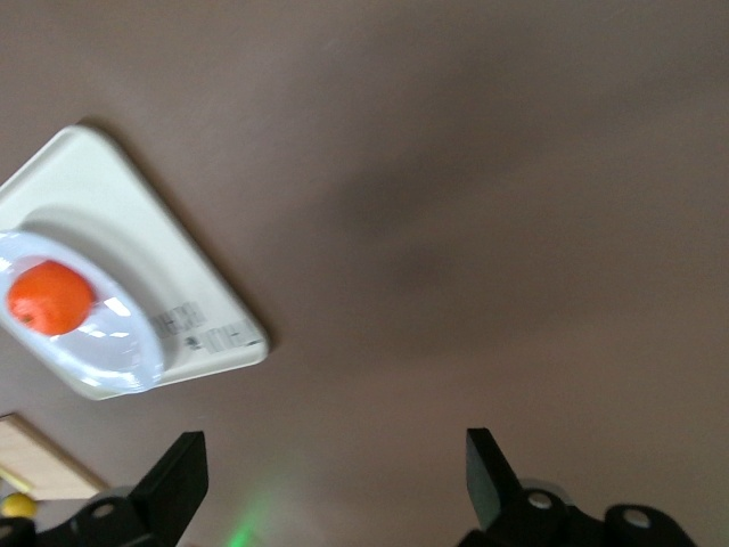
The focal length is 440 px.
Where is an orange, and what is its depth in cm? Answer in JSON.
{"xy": [49, 296], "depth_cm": 42.9}
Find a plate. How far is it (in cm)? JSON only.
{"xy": [112, 352], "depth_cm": 54.8}
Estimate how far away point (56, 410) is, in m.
0.732
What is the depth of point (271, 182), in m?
0.335
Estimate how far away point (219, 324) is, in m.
0.451
